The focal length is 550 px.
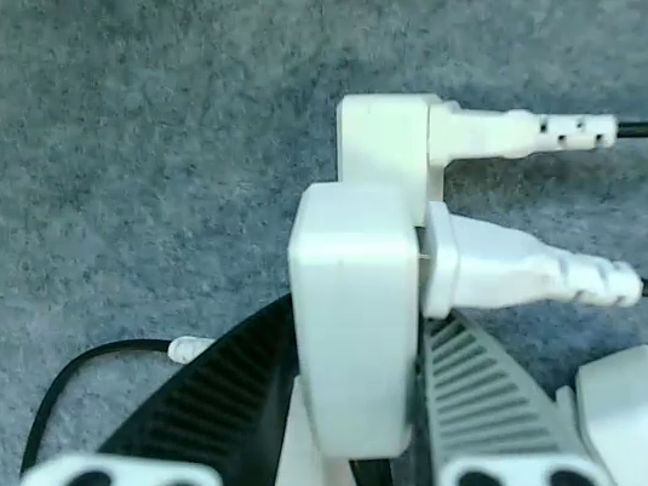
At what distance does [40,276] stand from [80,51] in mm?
82

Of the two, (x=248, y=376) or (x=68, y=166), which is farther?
(x=68, y=166)

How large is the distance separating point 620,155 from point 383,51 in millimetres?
65

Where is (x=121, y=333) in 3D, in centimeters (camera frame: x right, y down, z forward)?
(-7.1, 3.2, 19.7)

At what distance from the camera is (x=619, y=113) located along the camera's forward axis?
5.04 inches

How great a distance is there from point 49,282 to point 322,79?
127mm

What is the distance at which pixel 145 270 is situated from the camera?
18.7 cm

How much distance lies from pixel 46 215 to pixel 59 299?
31 millimetres

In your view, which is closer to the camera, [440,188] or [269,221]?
[440,188]

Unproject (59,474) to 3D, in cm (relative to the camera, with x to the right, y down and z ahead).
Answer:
(-3.6, 3.2, 7.7)

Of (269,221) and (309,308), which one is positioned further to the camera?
(269,221)

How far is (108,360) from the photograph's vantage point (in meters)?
0.202

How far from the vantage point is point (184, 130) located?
0.557ft

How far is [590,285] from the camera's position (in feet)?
0.354

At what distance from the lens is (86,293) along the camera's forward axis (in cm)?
19.9

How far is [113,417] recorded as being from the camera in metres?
0.209

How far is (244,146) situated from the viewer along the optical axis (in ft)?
0.538

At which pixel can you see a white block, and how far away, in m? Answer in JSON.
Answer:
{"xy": [356, 291], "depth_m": 0.102}
